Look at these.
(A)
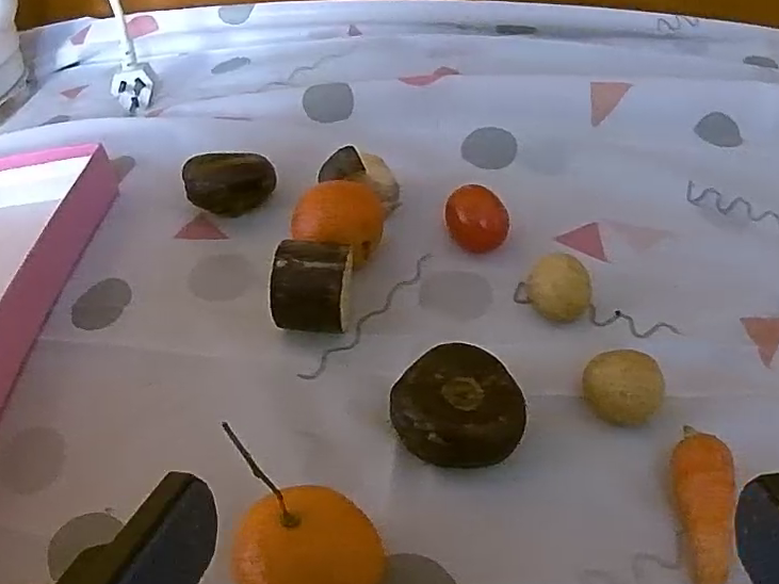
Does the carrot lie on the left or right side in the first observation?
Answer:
right
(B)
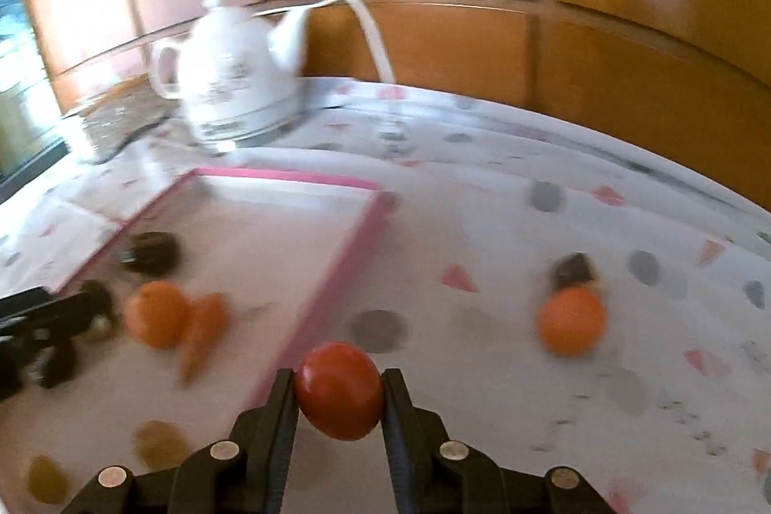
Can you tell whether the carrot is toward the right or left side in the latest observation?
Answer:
left
